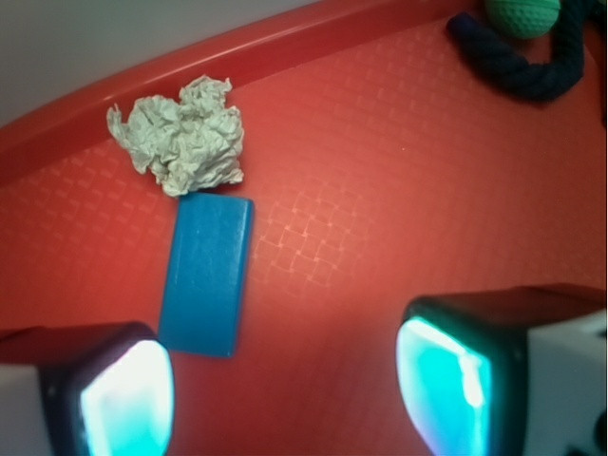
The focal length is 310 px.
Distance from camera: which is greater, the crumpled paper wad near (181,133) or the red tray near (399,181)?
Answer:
Probably the red tray.
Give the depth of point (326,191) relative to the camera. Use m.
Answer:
It's 0.138m away.
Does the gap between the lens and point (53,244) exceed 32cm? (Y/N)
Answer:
N.
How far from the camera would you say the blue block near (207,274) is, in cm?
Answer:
11.9cm.
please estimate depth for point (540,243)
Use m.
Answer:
Point (540,243) sits about 0.139m away.
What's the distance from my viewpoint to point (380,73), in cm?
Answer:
Somewhere near 14.8cm.
